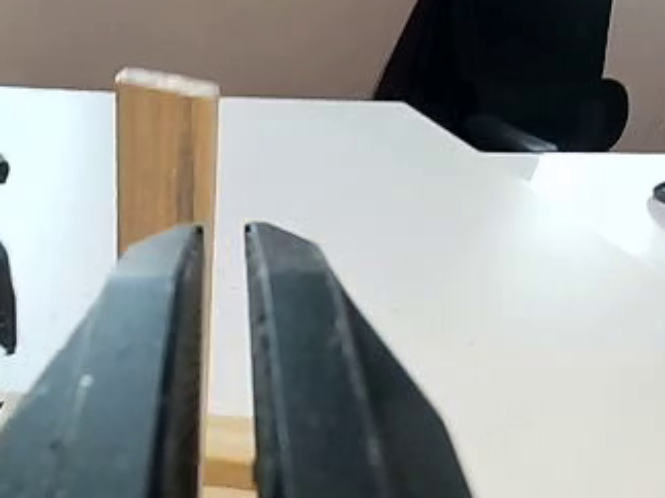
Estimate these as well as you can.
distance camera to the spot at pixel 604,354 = 19 in.
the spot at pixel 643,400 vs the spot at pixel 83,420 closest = The spot at pixel 83,420.
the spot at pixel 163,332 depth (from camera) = 3 in.
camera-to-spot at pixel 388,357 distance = 3 in.
